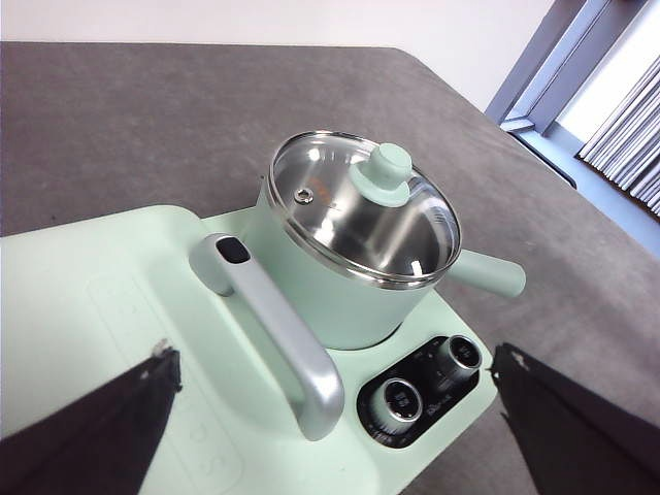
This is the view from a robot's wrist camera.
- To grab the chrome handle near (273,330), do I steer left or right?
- left
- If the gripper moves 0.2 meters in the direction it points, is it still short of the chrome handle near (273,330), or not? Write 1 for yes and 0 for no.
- 0
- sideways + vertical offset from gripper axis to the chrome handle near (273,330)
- left: 0.038 meters, down: 0.068 meters
